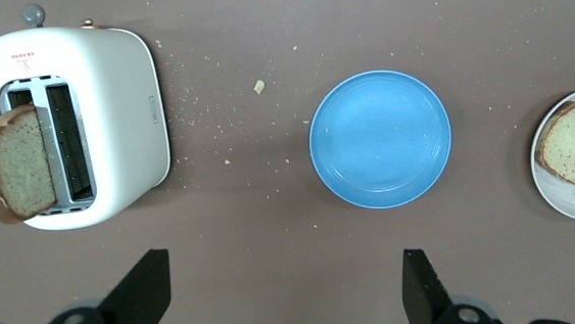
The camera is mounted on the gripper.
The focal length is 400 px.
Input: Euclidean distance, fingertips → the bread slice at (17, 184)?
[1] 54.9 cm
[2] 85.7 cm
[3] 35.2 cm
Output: 3
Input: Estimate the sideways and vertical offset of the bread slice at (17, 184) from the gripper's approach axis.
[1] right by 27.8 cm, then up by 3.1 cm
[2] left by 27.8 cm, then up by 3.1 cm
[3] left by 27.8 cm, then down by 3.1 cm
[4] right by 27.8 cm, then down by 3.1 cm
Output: 3
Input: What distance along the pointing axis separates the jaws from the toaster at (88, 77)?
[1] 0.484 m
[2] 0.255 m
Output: 2
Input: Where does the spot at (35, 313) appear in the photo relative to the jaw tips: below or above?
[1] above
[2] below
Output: 2
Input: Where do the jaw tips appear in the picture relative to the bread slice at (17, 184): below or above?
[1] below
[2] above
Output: 1
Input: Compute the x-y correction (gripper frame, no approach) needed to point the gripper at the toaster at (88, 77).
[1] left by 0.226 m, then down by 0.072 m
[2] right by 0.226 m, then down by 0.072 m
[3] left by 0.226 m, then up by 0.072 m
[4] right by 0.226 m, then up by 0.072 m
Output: 3
